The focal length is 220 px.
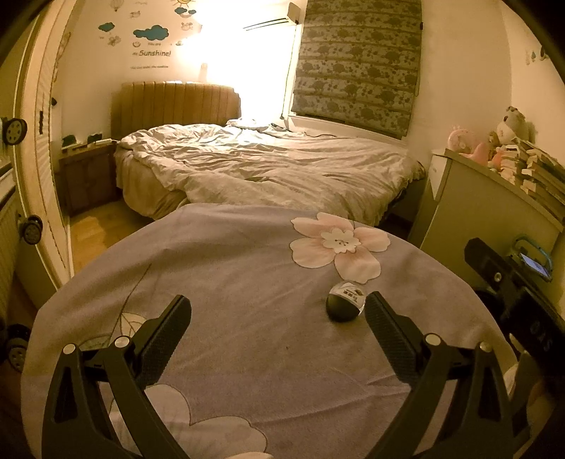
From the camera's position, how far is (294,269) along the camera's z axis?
250mm

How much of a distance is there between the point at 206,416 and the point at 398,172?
4.784 ft

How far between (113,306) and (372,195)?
0.932 meters

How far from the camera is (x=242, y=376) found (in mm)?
136

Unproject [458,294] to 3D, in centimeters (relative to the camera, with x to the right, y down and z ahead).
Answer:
(25.4, 8.2, 21.9)

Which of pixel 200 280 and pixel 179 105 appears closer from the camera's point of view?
pixel 200 280

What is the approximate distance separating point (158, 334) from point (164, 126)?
2.167 meters

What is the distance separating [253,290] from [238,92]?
9.268 feet

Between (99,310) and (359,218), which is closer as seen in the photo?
(99,310)

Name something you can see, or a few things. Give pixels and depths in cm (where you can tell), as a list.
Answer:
- printed lid (344, 302): 19.8 cm
- nightstand (88, 169)
- pale cabinet (487, 212)
- purple floral tablecloth (247, 268): 24.0 cm
- unmade bed (268, 165)

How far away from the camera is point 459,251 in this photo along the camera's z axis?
0.563 m

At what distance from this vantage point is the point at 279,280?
0.762 ft

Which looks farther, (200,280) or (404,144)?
(404,144)

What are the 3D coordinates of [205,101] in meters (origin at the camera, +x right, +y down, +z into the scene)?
(-0.806, -1.515, 2.006)

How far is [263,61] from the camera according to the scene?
1.962 metres

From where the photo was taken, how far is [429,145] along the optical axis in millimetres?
1341

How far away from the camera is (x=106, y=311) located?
0.488ft

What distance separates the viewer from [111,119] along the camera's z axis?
4.317 feet
